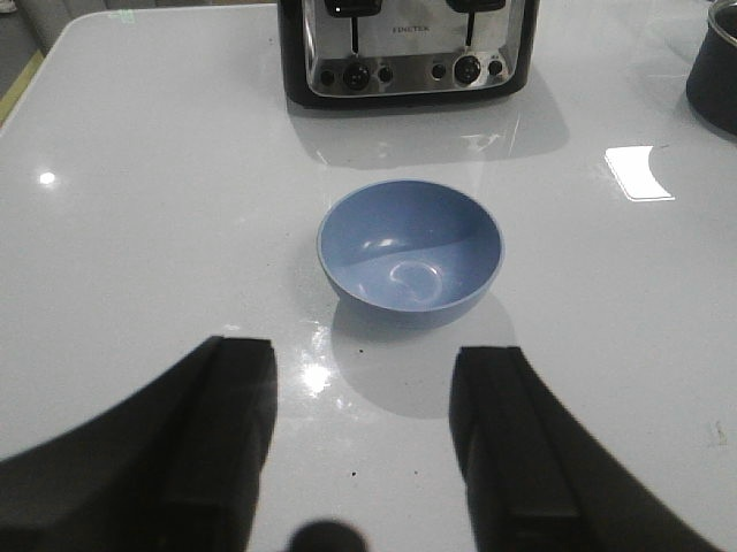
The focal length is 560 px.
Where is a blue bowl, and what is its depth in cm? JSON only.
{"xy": [410, 251], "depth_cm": 46.3}
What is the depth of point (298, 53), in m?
0.566
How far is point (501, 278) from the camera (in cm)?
45.4
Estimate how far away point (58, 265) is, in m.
0.473
